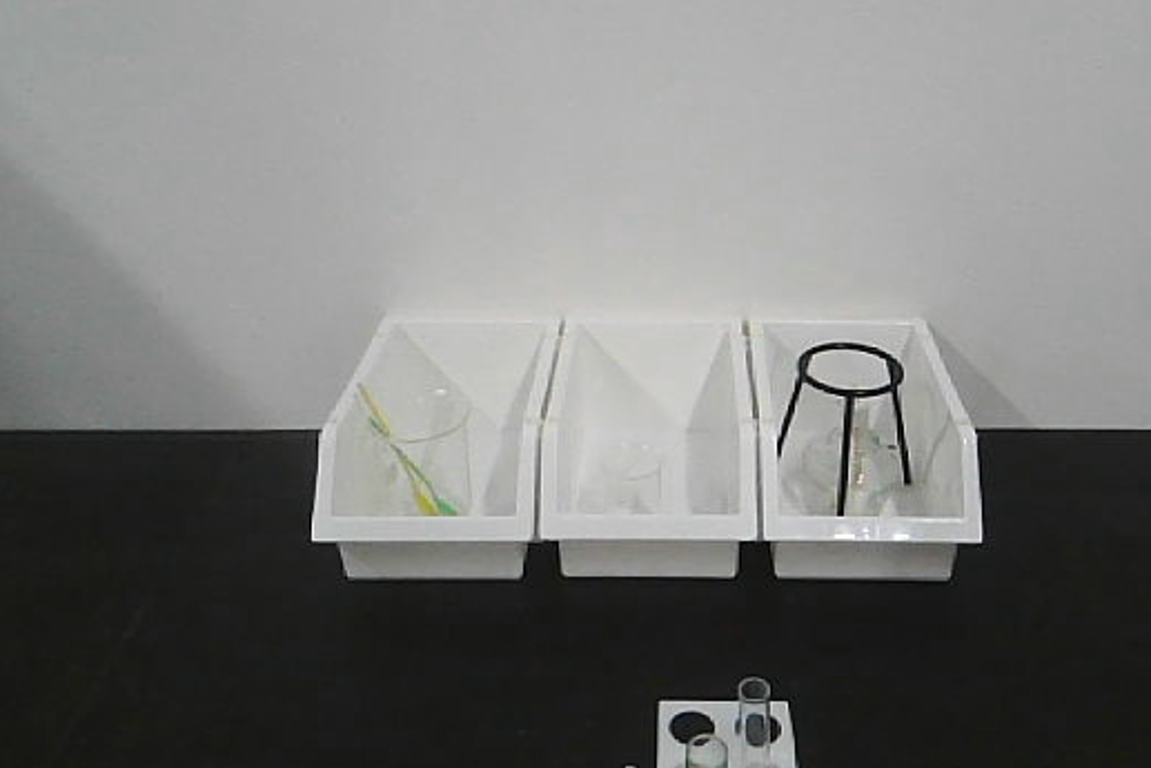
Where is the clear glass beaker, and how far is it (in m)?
(435, 421), 0.971 m
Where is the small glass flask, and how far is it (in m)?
(631, 486), 0.897 m
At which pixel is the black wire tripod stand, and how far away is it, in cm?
(807, 381), 95.5 cm
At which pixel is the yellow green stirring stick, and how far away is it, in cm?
(428, 495), 86.7 cm
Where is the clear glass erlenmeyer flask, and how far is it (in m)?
(853, 470), 0.870 m
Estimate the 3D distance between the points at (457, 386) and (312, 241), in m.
0.174
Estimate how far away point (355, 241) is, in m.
0.925
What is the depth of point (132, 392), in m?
0.992
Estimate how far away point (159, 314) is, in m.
0.962
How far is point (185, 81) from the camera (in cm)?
87.7
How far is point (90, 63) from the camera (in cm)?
86.7
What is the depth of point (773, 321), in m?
0.950
